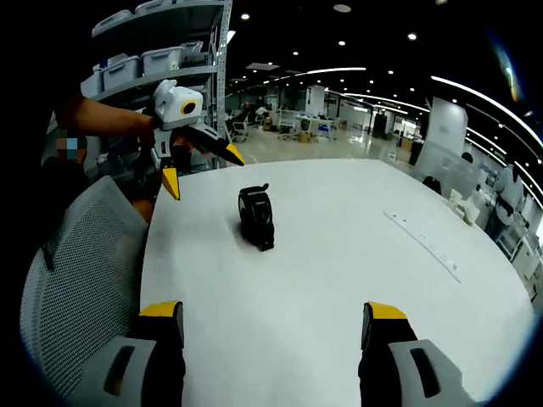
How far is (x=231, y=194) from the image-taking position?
1.490 feet

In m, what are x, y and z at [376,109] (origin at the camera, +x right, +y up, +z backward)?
(3.379, 3.543, -4.498)

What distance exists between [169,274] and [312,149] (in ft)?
13.063

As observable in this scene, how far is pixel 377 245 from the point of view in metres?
0.325

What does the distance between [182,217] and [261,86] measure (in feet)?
20.129

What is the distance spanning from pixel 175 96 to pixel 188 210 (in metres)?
0.260

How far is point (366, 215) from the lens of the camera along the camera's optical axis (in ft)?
1.356

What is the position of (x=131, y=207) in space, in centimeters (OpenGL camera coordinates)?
(-31.0, 1.9, -29.7)

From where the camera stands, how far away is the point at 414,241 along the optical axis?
33.8 cm

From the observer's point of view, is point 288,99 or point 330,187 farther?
point 288,99

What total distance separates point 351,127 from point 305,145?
217.2 centimetres

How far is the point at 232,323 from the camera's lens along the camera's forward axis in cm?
19.1

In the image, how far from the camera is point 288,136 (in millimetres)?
4421

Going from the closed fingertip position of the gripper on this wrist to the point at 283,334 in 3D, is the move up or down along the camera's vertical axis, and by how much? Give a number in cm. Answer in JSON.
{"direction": "down", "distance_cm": 8.2}

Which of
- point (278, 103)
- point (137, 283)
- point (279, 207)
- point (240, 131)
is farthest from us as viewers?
point (278, 103)

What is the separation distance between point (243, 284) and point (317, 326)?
119mm

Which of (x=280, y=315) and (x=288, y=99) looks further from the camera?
(x=288, y=99)

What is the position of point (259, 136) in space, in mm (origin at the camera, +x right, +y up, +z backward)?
(-408, 2097, -4414)

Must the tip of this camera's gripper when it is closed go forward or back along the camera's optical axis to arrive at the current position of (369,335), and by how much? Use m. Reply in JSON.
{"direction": "back", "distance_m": 0.055}

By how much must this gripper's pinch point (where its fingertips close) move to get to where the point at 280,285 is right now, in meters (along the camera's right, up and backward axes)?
(0.004, -0.038, -0.120)

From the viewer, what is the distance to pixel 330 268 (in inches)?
10.84

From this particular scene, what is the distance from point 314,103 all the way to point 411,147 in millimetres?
3394

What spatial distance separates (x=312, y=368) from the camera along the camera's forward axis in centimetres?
14.6

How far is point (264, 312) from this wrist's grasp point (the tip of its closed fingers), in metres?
0.105

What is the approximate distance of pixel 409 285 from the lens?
23.8cm

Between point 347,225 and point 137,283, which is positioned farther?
point 347,225

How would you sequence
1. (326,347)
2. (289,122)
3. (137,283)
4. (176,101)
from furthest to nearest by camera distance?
(289,122), (137,283), (176,101), (326,347)
